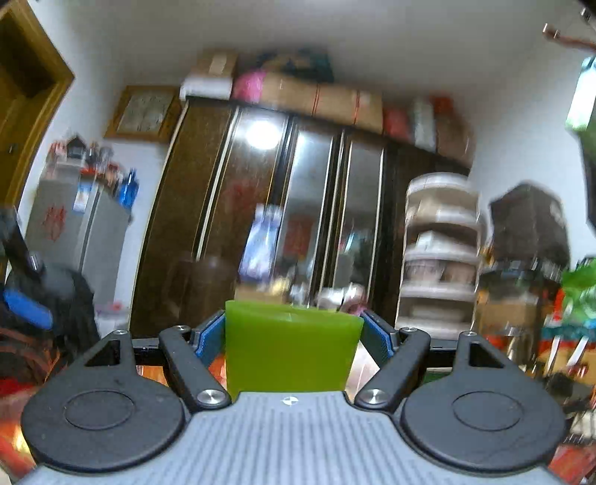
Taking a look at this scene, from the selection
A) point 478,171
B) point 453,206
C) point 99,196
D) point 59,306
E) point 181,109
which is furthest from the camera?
point 181,109

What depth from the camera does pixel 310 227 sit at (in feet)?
4.544

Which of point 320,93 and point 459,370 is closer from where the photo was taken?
point 459,370

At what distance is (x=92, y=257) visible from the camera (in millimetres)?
1214

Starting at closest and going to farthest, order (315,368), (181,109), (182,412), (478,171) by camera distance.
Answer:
(182,412) → (315,368) → (478,171) → (181,109)

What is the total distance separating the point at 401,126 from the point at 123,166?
2014mm

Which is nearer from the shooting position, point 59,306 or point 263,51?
point 59,306

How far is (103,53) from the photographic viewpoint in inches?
52.06

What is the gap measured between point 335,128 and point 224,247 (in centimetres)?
91.4

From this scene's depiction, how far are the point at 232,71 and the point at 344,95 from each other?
73.7cm

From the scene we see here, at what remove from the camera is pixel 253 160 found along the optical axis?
54.58 inches

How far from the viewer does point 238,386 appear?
0.377 ft

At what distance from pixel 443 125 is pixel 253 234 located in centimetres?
148.2

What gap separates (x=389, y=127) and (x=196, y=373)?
1.815 m

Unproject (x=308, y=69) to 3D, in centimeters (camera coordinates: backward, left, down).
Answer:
(-149.6, -9.7, -113.8)

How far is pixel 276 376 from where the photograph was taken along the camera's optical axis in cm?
11.5

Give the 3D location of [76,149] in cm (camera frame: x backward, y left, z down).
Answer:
(-125.7, 136.3, -62.5)

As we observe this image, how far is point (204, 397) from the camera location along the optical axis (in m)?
0.054

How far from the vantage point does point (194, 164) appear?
52.45 inches

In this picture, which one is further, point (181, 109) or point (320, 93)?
point (181, 109)

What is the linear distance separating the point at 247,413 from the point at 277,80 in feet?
5.869

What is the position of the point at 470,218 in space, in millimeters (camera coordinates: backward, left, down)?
(-608, -455, -78)

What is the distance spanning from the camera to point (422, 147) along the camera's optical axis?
4.995ft
